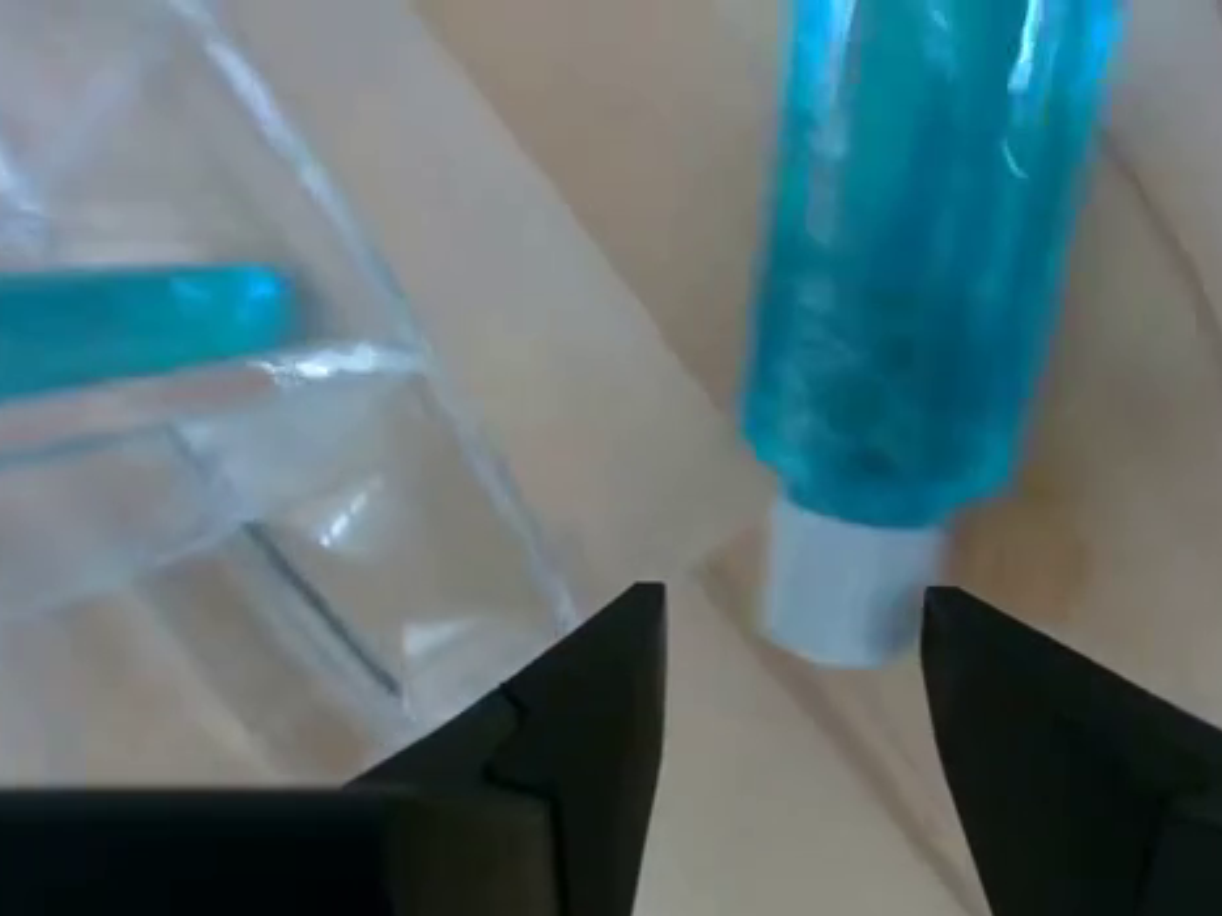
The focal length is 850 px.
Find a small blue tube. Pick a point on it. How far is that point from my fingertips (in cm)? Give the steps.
Where the fingertips would meet: at (797, 617), depth: about 10.9 cm
Small blue tube: at (927, 236), depth: about 9.8 cm
Forward = object depth - fingertip depth = 9.8 - 10.9 = -1.1 cm
Right of the fingertips: about 1.4 cm
Down from the fingertips: about -4.6 cm
Straight-line distance = sqrt(forward^2 + right^2 + down^2) = sqrt((-1.1)^2 + 1.4^2 + (-4.6)^2) = 4.9 cm
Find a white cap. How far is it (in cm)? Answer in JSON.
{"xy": [843, 582], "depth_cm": 11.1}
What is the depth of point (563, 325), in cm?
13.4
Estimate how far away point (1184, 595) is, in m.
0.117
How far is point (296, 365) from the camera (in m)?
0.151
